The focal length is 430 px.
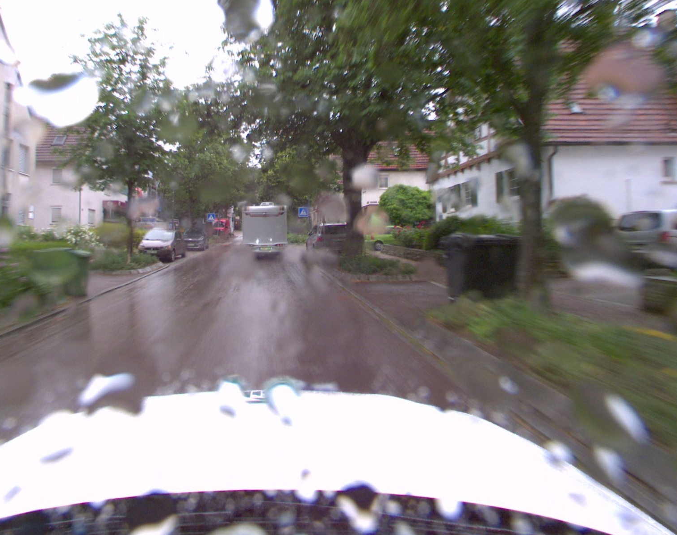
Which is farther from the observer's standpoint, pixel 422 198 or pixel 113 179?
pixel 422 198

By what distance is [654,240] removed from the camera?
46.0 ft

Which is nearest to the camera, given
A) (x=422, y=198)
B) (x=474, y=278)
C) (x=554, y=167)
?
(x=474, y=278)

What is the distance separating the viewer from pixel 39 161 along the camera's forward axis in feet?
82.6

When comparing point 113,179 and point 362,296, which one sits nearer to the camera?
point 362,296

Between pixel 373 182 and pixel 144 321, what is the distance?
30675 mm

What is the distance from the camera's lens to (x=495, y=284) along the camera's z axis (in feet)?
26.8

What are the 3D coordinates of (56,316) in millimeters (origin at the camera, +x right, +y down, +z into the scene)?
(-5249, 932, 7317)

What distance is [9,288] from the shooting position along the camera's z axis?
6369 mm

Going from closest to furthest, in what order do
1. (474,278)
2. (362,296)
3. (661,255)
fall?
(474,278) → (362,296) → (661,255)

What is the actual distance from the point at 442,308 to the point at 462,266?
1735mm

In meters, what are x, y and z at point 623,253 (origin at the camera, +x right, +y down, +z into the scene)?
(8.27, -0.53, 14.99)

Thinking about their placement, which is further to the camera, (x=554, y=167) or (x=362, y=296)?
(x=554, y=167)

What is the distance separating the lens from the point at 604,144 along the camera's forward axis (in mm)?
17252

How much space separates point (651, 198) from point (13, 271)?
2039 cm

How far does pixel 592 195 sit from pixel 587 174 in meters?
0.76

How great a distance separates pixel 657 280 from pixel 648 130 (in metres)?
12.5

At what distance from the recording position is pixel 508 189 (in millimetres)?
19629

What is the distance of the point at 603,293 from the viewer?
10.5 m

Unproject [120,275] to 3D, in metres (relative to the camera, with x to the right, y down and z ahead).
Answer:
(-7.27, 0.29, 13.36)

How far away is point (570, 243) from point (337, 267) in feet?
21.6

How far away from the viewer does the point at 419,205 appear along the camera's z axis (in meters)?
29.9

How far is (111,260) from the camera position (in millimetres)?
13950
